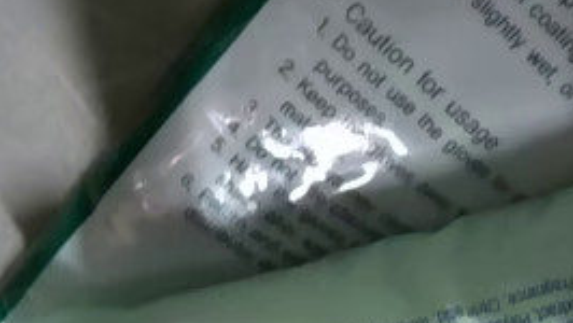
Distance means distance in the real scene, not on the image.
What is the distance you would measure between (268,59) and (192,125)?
0.57 inches

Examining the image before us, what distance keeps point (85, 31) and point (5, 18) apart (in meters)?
0.01

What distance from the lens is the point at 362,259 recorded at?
0.308 ft

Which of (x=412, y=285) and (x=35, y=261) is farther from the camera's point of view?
(x=35, y=261)

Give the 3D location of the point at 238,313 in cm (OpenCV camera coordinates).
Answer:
(-0.6, 2.1, 9.7)

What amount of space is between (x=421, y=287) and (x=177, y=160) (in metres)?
0.04

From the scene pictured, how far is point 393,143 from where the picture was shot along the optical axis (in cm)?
9.0

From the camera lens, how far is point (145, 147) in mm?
101

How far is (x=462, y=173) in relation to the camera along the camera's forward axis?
0.09 m

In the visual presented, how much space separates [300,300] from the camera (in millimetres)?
95

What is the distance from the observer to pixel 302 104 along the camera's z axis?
3.59 inches

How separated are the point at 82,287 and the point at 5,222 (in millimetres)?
15

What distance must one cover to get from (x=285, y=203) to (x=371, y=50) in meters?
0.03

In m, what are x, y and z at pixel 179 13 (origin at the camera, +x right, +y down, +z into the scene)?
(-0.013, -0.019, 0.094)

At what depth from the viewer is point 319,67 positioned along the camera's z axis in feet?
0.29

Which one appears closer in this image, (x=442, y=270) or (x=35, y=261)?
(x=442, y=270)

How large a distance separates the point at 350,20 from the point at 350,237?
3.0 cm

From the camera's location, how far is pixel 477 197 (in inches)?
3.58

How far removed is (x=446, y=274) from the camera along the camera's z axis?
0.09 m

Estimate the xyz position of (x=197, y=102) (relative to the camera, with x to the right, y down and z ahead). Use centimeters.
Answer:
(-1.1, -0.8, 9.6)
